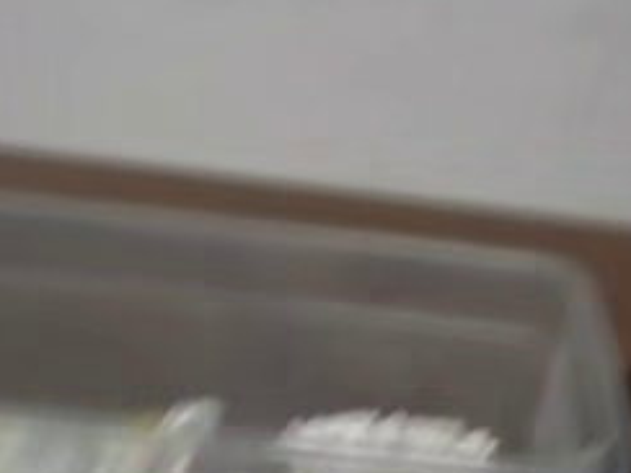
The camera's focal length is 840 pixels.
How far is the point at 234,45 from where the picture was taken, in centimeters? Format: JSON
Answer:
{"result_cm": 61.6}
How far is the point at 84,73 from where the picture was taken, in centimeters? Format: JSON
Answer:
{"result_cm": 64.9}
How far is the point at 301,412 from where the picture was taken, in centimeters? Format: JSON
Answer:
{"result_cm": 37.6}
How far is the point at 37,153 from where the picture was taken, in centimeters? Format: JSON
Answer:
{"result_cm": 67.6}
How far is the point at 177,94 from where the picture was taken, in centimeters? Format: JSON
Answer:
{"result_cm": 64.0}
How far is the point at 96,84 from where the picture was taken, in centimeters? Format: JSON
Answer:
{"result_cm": 65.1}
